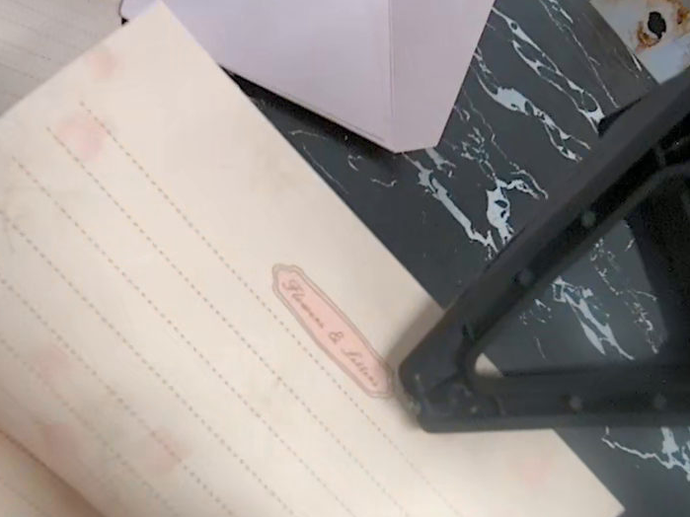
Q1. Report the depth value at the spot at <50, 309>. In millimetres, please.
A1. 130 millimetres from the camera.

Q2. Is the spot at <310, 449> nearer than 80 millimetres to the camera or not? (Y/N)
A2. N

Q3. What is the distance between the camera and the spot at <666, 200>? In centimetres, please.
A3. 12.0 centimetres, roughly.

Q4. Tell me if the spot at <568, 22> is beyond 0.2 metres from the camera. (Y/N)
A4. Y

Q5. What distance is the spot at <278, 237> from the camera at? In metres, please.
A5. 0.145 metres or so.

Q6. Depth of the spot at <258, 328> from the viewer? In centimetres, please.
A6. 13.8 centimetres, roughly.

